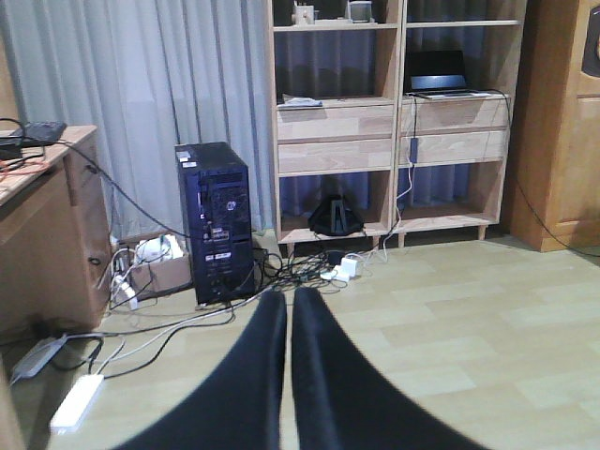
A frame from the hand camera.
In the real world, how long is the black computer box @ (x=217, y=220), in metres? approximately 0.736 metres
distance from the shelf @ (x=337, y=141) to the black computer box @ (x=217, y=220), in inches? approximately 27.6 inches
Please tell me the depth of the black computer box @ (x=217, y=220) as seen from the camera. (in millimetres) approximately 1855 millimetres
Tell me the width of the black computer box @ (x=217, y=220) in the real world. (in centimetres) approximately 25.6 centimetres
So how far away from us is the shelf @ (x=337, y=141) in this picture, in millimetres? approximately 2166 millimetres
